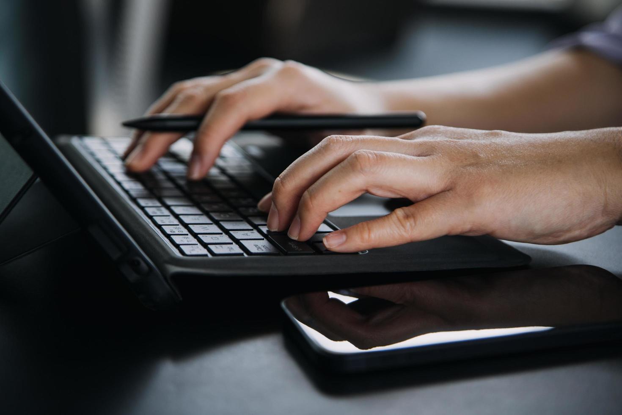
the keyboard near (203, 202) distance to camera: 0.42 metres.
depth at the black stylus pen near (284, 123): 0.51 metres.
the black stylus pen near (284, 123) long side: 0.16 metres.
